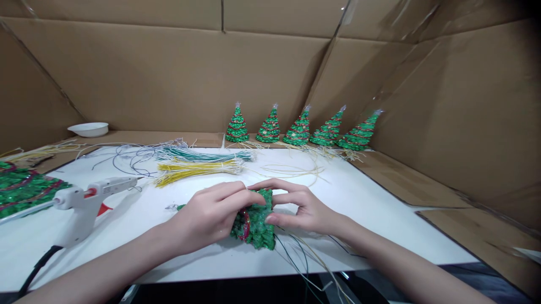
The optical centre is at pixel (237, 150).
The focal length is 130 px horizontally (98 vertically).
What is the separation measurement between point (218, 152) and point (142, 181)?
236mm

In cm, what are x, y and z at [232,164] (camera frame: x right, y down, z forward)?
(-1.4, 4.8, 35.0)

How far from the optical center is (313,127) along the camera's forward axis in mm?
646

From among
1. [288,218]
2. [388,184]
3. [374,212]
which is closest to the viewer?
[288,218]

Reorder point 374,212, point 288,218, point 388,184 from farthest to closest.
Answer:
1. point 388,184
2. point 374,212
3. point 288,218

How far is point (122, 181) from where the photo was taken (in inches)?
9.81

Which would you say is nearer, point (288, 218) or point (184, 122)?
point (288, 218)

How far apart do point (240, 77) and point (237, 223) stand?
2.017ft

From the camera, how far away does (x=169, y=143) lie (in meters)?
0.491

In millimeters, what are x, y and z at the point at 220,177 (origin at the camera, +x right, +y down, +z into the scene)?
(-49, 93, 350)

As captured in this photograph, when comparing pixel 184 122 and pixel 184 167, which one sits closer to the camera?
pixel 184 167

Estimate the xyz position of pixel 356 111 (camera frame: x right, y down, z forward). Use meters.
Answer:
(0.547, -0.245, 0.612)

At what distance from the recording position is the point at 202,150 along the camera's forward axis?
47.0 centimetres

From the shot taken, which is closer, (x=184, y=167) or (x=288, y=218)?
(x=288, y=218)

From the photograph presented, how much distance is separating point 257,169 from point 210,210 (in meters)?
0.273

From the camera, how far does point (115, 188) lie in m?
0.238

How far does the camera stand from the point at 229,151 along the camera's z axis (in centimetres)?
48.1

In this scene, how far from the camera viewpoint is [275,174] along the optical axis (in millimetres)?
371

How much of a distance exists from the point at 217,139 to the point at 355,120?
0.676 meters

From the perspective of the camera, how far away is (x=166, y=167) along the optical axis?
0.320 m

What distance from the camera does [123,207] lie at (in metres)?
0.259

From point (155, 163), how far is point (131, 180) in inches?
5.18

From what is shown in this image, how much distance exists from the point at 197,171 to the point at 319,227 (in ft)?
0.907
